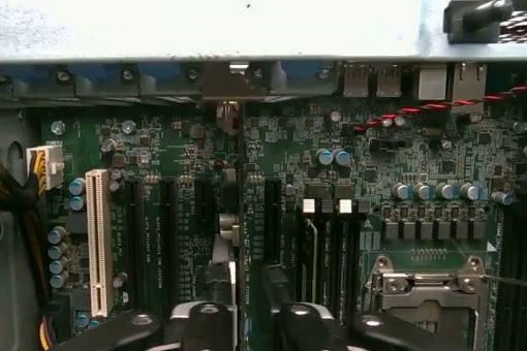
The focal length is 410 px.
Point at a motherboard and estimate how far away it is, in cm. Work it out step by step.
Location: (362, 192)
Endpoints: (50, 264), (515, 195)
Size in the image = √((515 − 50)² + (264 − 195)²) = 470 px
Physical size ≈ 27.8 cm
Depth = focal length × physical size / size in the image = 410 × 27.8 / 470 = 24.3 cm
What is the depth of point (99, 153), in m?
0.238
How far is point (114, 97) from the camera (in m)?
0.135
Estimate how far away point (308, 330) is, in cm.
9.7
